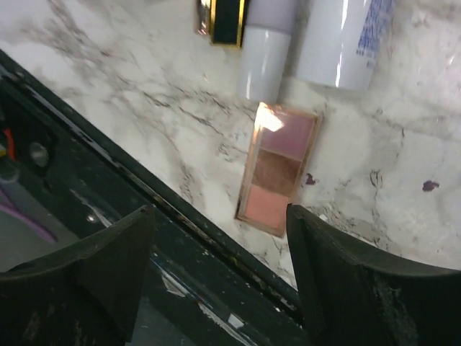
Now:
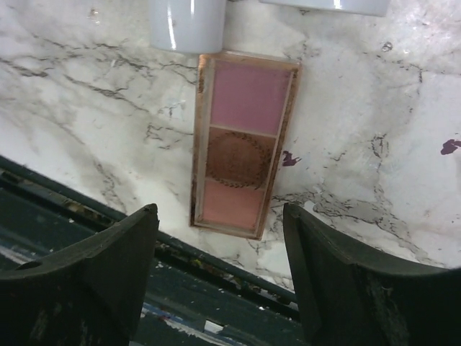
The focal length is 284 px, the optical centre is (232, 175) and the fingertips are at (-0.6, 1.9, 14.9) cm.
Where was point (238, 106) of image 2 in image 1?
[279, 137]
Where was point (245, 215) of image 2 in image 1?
[274, 216]
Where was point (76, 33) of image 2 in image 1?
[192, 84]
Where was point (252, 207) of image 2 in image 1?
[279, 211]
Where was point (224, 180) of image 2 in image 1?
[263, 187]
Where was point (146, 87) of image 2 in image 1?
[225, 120]
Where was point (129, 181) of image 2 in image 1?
[200, 180]
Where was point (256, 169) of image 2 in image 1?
[285, 182]
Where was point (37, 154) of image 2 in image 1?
[148, 154]
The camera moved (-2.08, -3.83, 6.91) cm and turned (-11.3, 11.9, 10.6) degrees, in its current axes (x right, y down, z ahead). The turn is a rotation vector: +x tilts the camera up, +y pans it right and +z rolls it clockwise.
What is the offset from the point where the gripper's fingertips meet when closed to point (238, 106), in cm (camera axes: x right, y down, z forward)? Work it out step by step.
Match in image 1: (279, 137)
Lens distortion: small
Without the rotation = (279, 137) rotated by (11.3, -11.9, -10.6) degrees = (207, 76)
Shift in x = 207 - 238 = -31 px
Pixels from centre = 207 - 232 = -25 px
Depth = (focal length × move right - pixels from centre × move ahead) / shift = (284 × (-2.08) - (-25) × 6.91) / (-31) = (-590.72 - (-172.75)) / (-31) = -417.97 / (-31) = 13.5 cm
Right of the camera = (x - centre x) × depth / focal length = (238 - 232) × 13.5 / 284 = 0.3 cm
Down from the camera = (y - centre y) × depth / focal length = (106 - 175) × 13.5 / 284 = -3.3 cm
Offset = (right, down, depth) - fingertips = (0.3, -3.3, 13.5) - (-0.6, 1.9, 14.9) = (0.9, -5.2, -1.4) cm
Between the fingers? no
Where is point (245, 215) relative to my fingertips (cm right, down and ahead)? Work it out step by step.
Match in image 1: (274, 216)
Lens distortion: small
Without the rotation = (274, 216) rotated by (11.3, -11.9, -10.6) degrees = (216, 157)
Shift in y = 157 - 215 = -58 px
Pixels from centre = 157 - 175 = -18 px
Depth = (focal length × move down - pixels from centre × move ahead) / shift = (284 × (-3.83) - (-18) × 6.91) / (-58) = (-1087.72 - (-124.38)) / (-58) = -963.34 / (-58) = 16.6 cm
Right of the camera = (x - centre x) × depth / focal length = (245 - 232) × 16.6 / 284 = 0.8 cm
Down from the camera = (y - centre y) × depth / focal length = (215 - 175) × 16.6 / 284 = 2.3 cm
Offset = (right, down, depth) - fingertips = (0.8, 2.3, 16.6) - (-0.6, 1.9, 14.9) = (1.4, 0.4, 1.7) cm
Between the fingers? maybe
